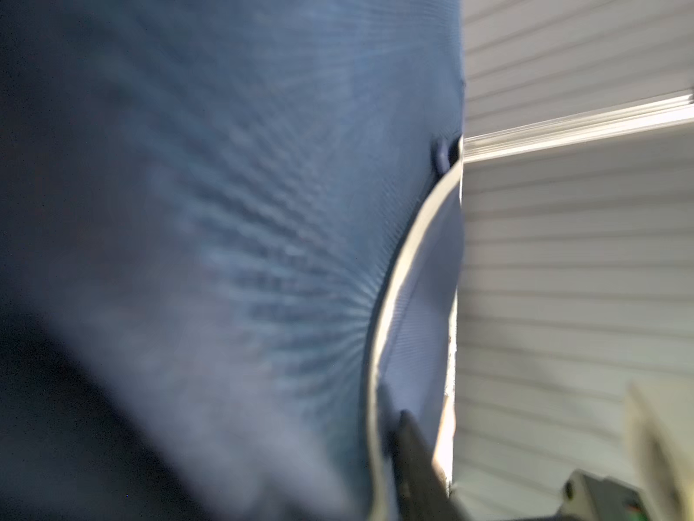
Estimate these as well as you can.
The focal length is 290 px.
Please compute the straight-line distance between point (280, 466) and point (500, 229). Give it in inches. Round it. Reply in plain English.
Going straight from point (280, 466) to point (500, 229) covers 29 in.
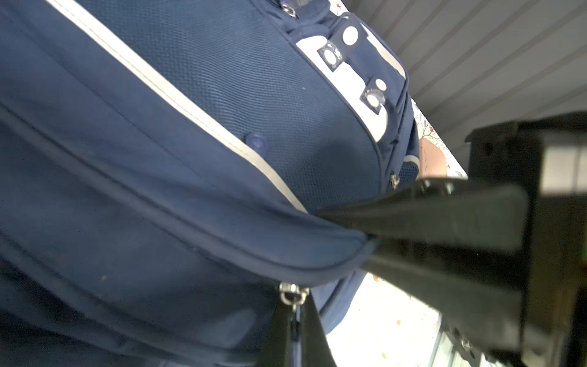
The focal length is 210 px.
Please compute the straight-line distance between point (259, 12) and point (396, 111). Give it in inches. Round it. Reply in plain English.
Going straight from point (259, 12) to point (396, 111) covers 6 in.
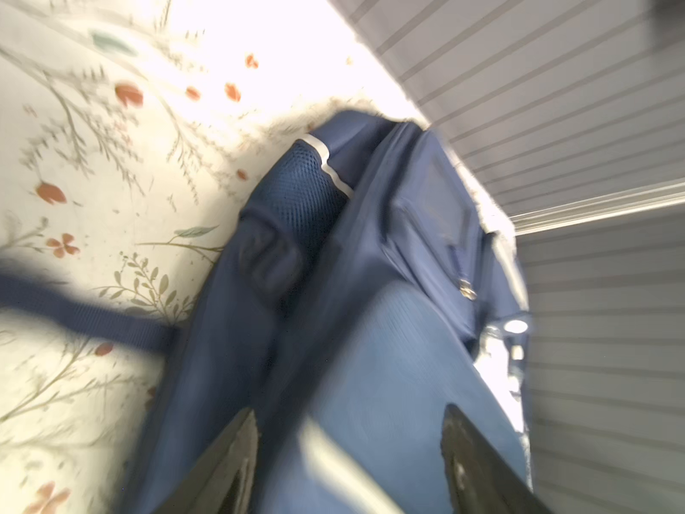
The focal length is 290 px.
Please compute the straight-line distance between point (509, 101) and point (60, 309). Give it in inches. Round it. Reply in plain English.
Going straight from point (509, 101) to point (60, 309) covers 23 in.
